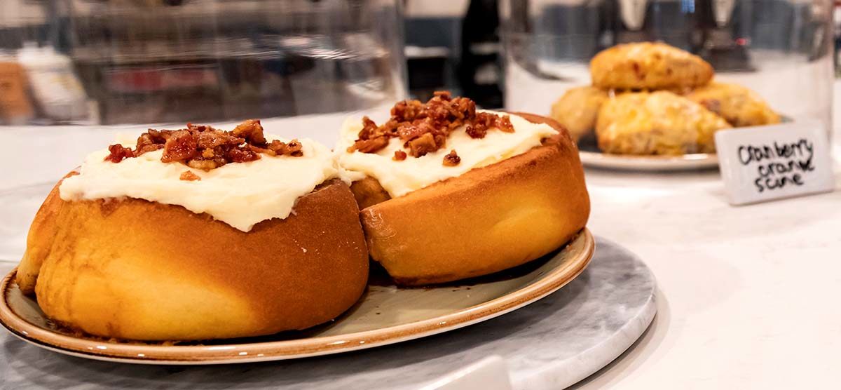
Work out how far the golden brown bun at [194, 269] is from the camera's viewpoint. 15.6 in
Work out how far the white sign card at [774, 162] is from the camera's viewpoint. 25.7 in
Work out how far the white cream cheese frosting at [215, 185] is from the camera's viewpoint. 15.8 in
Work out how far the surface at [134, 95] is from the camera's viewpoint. 20.7 in
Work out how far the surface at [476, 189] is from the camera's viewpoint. 18.0 in
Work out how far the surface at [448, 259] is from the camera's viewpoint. 18.0 in
